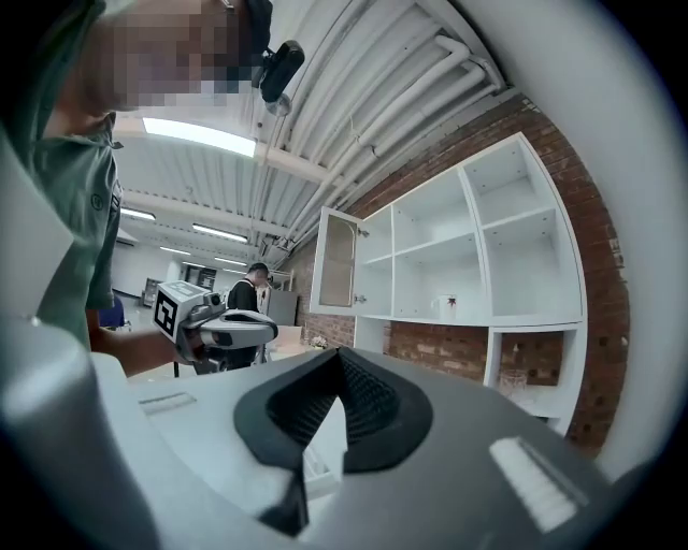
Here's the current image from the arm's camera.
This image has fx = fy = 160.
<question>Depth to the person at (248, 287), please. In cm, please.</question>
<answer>156.1 centimeters from the camera.</answer>
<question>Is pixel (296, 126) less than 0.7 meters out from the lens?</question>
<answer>no</answer>
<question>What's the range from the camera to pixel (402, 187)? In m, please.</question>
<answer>Around 1.242 meters.</answer>
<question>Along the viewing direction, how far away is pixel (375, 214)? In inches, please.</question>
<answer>Approximately 39.6 inches.</answer>
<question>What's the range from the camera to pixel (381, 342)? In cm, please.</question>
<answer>I'd say 104.0 centimeters.</answer>
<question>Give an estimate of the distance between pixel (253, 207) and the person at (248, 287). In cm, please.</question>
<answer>Approximately 181.4 centimeters.</answer>
